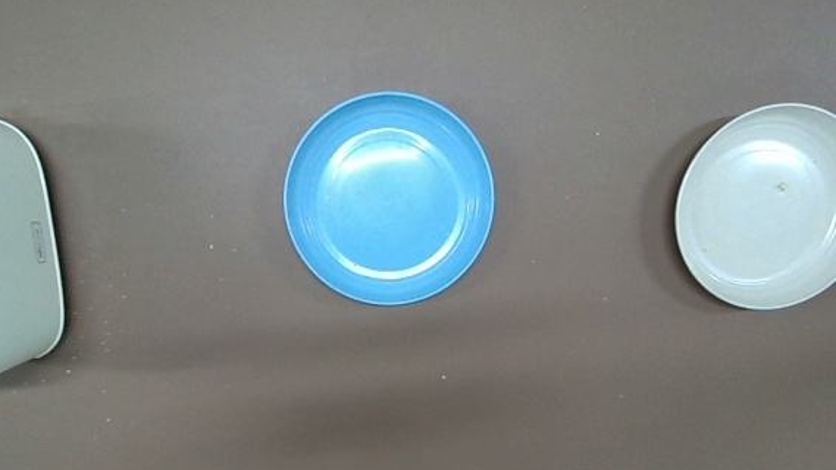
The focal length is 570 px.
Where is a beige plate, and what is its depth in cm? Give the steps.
Position in the image: (758, 206)
Edges: (755, 109), (755, 309)
Span in pixels = 309 - 109 = 200 px
Actual span ≈ 19.5 cm
Depth = focal length * actual span / span in pixels = 570 * 19.5 / 200 = 55.6 cm
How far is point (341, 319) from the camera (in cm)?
58.3
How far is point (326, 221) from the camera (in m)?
0.556
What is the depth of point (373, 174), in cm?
55.0
